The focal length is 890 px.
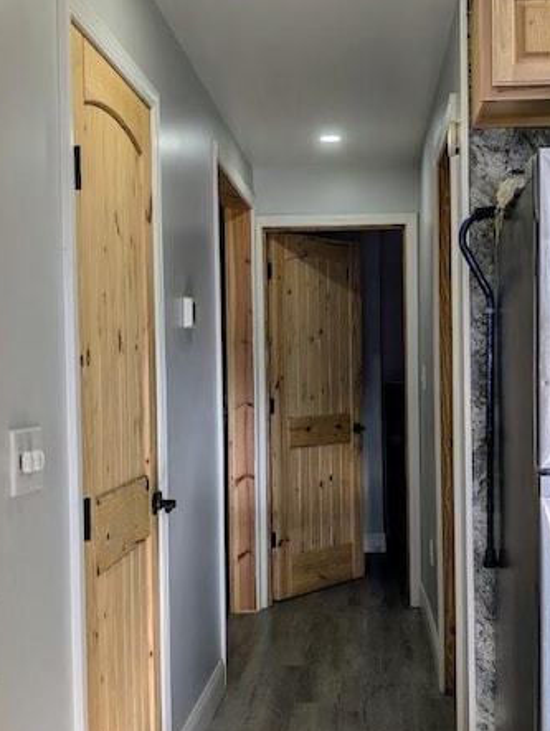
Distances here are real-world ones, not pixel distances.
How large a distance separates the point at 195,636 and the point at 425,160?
248cm

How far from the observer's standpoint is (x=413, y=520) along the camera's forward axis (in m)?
4.92

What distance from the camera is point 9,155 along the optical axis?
1.65 meters

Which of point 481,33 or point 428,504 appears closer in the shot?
point 481,33

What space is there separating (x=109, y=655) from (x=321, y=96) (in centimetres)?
250

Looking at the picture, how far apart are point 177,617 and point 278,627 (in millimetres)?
1764

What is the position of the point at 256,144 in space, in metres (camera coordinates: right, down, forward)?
(-0.09, -1.13, 4.62)

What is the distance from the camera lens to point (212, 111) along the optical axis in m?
3.80

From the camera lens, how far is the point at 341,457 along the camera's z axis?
5.48 meters

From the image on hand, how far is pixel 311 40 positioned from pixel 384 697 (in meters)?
2.53

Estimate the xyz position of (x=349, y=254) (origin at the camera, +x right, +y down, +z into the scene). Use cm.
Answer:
(47, -69, 563)

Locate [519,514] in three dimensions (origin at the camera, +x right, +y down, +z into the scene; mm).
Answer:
(540, 328, 1932)

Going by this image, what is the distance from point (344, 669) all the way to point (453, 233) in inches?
78.8

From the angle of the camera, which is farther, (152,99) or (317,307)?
(317,307)

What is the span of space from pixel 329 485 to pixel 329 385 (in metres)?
0.61

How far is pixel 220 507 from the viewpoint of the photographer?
3.76m

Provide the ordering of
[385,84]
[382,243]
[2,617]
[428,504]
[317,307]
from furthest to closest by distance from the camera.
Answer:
[382,243] > [317,307] > [428,504] > [385,84] > [2,617]

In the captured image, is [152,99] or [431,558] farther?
[431,558]

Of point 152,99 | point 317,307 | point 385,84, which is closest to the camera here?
point 152,99

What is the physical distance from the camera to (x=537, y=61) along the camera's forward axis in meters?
2.14

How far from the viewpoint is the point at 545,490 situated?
1691 mm

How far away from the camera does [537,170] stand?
5.55 ft

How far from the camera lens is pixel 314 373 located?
5.31 meters
